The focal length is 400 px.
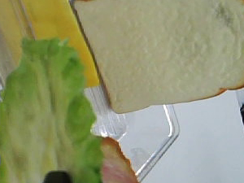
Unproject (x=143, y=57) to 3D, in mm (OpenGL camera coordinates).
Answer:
(17, 27, -325)

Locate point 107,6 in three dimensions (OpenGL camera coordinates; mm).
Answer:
(-11, 68, -321)

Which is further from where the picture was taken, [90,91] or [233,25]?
[90,91]

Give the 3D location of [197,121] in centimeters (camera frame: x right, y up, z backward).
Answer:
(9.4, -3.8, -52.7)

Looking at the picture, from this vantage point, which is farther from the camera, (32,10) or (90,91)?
(90,91)

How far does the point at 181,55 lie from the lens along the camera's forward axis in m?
0.312

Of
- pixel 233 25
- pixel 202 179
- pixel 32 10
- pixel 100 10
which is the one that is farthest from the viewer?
pixel 202 179

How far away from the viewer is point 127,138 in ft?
1.228

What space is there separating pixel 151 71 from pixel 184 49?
32 millimetres

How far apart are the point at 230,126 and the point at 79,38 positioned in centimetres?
44.4

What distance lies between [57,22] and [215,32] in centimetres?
12.8

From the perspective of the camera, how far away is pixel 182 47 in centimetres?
30.9

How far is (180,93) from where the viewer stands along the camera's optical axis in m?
0.326

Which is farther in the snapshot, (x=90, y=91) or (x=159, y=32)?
(x=90, y=91)

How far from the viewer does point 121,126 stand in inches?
14.75

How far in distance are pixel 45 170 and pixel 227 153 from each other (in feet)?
1.653

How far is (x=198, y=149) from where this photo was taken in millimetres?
522

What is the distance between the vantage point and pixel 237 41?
29.4cm

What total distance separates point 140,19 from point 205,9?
0.048m

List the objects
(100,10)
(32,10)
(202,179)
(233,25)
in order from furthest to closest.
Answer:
(202,179) → (100,10) → (233,25) → (32,10)

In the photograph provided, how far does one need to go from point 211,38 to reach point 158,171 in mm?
188

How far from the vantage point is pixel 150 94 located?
0.338 meters

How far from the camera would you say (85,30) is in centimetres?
33.9
